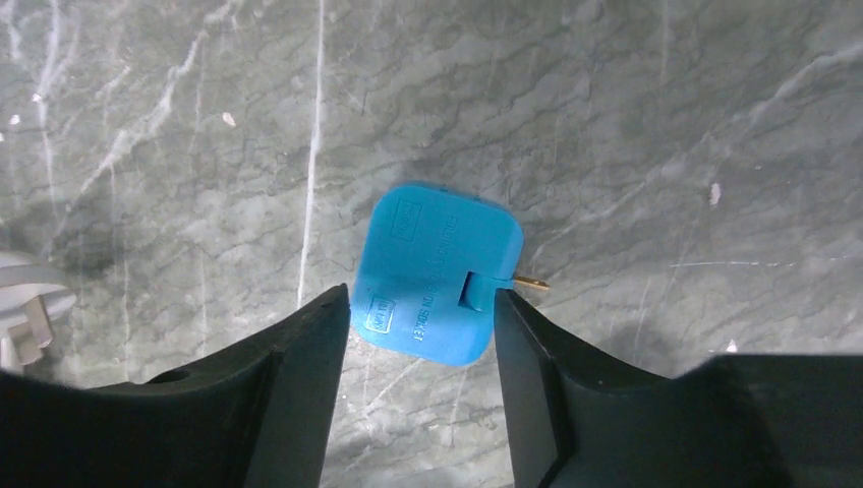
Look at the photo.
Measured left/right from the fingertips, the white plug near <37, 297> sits 0.137 m left.
